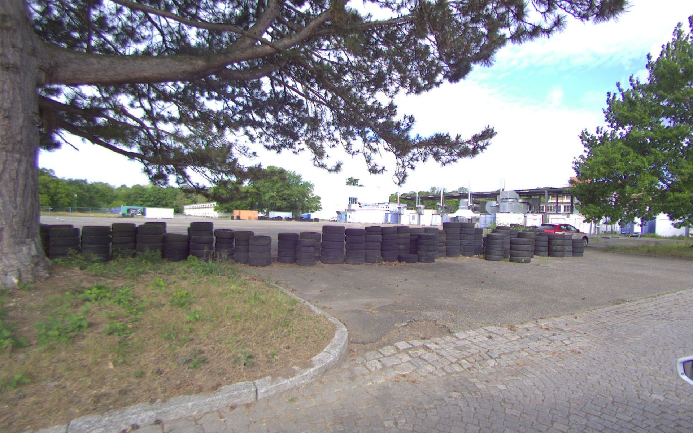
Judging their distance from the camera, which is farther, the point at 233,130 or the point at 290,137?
the point at 290,137

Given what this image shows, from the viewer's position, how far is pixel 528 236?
573 inches

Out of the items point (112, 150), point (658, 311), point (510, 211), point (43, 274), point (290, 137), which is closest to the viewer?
point (43, 274)

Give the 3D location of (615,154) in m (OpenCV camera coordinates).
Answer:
(13.13, -3.07, 17.53)

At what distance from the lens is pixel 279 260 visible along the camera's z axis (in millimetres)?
10743

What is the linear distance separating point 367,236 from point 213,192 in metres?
5.18

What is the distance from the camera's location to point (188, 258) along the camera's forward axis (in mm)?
9203

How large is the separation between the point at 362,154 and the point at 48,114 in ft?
18.8

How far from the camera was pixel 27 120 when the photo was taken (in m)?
4.45

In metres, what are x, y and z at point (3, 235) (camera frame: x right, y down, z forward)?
(-4.06, 0.18, 4.18)

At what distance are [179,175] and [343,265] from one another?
5.62 metres

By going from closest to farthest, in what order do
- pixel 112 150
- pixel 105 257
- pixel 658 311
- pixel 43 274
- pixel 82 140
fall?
pixel 43 274, pixel 658 311, pixel 82 140, pixel 112 150, pixel 105 257

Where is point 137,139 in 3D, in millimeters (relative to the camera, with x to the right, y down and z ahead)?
(-4995, -1813, 8382)

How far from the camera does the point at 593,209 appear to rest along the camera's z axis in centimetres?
1899

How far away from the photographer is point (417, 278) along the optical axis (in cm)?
856

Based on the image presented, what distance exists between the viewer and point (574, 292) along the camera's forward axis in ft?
24.7

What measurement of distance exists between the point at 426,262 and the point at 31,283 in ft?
31.5

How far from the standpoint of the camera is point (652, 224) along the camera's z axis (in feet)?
154

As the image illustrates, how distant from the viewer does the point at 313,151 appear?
23.0 ft

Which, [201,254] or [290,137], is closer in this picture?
[201,254]

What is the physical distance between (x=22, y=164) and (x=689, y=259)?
22403 mm

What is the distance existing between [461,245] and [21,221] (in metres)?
12.9

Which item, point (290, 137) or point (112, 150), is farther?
point (290, 137)
